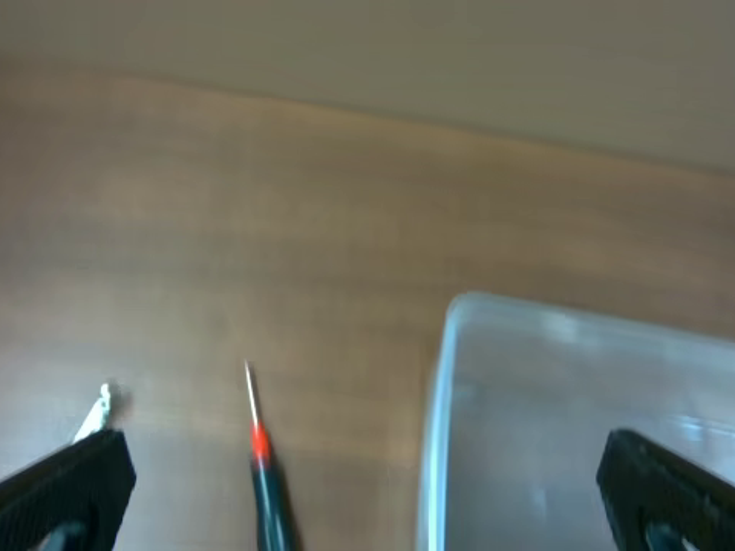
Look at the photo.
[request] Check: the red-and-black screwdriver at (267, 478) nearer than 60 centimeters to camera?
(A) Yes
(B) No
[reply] (A)
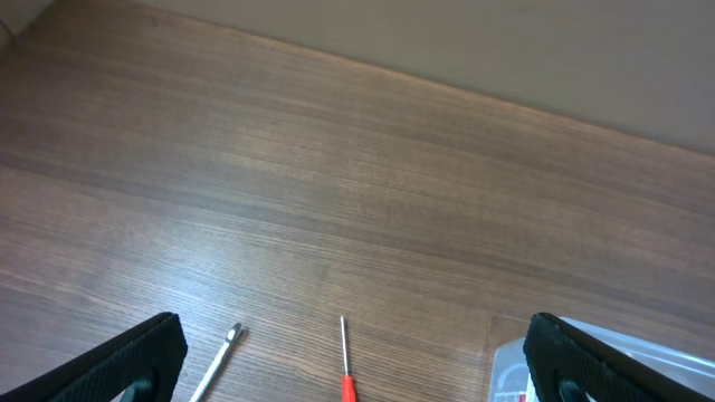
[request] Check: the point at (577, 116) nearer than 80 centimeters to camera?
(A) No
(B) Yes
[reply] (B)
